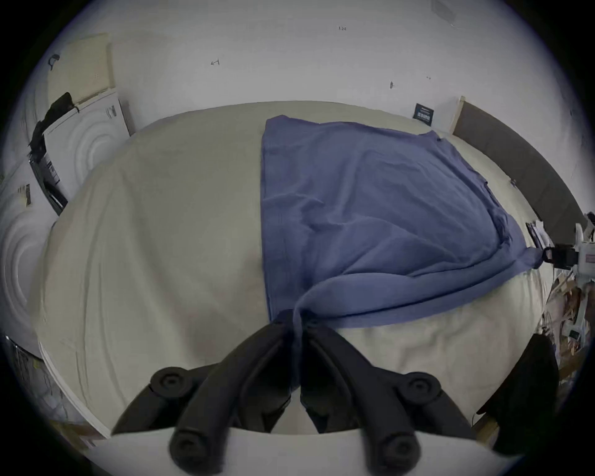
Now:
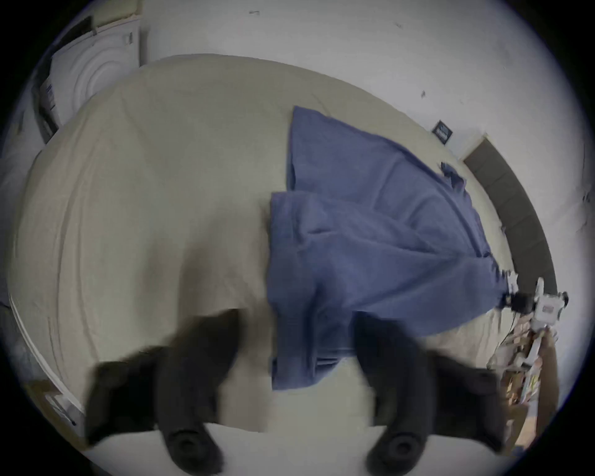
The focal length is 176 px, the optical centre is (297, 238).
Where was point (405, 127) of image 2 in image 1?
[381, 121]
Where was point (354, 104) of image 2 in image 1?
[323, 118]
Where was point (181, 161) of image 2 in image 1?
[174, 210]
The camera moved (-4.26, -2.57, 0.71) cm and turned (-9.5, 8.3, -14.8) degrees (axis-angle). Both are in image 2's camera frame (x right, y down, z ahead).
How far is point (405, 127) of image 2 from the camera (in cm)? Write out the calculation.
Match in image 1: (381, 121)
Lens distortion: too large to triangulate
Depth by eye ≈ 48.2 cm
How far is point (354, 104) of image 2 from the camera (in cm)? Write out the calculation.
Match in image 1: (323, 118)
Lens distortion: too large to triangulate
Depth by eye ≈ 39.1 cm
